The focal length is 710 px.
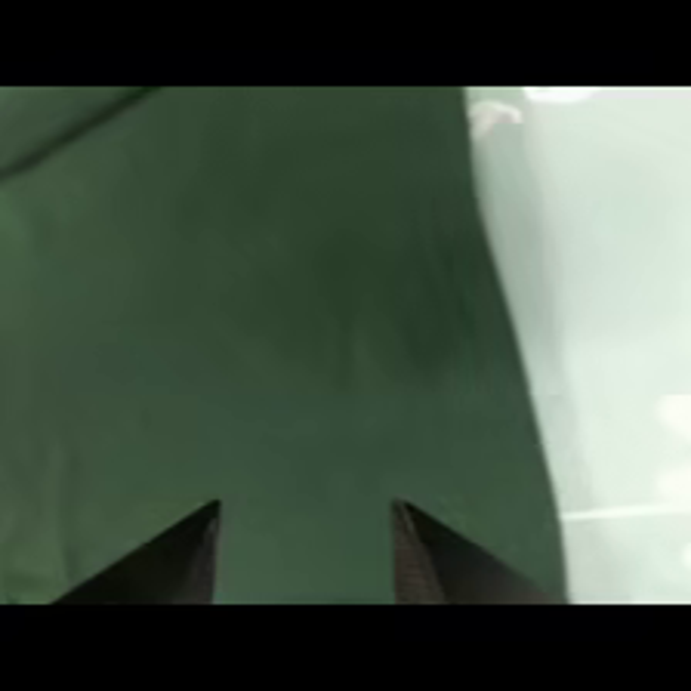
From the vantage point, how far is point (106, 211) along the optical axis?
0.293 metres

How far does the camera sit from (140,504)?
0.320 metres

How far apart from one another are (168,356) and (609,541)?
0.176 m

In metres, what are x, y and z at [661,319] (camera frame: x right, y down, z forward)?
(0.098, -0.018, 0.192)

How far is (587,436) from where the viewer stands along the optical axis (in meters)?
0.212

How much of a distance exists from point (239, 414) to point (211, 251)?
0.211 feet

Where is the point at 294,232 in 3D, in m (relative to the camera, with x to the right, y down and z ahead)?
(-0.002, -0.053, 0.247)

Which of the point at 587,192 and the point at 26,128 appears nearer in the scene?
the point at 587,192

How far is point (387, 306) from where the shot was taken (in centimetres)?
23.6

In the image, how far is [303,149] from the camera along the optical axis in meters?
0.238

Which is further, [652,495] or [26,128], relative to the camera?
[26,128]

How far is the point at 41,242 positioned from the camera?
316 millimetres

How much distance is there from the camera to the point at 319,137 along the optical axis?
234mm

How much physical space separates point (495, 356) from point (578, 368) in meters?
0.025

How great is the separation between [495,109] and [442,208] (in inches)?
1.23

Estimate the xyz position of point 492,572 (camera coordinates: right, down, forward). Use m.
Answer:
(0.039, 0.039, 0.145)

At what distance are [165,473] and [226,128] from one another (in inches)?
5.71

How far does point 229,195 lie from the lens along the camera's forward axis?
0.258 metres

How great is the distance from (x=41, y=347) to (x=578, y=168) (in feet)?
0.783

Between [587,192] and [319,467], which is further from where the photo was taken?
[319,467]

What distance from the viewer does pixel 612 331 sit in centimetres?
20.0
